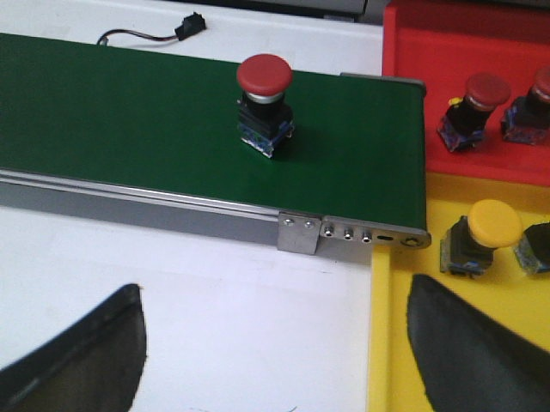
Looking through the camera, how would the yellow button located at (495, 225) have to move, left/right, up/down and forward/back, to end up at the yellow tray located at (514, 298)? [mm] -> 42 mm to the right, 64 mm down, 50 mm forward
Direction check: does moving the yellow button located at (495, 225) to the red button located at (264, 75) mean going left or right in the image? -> left
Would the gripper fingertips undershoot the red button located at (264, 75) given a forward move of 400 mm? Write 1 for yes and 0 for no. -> 0
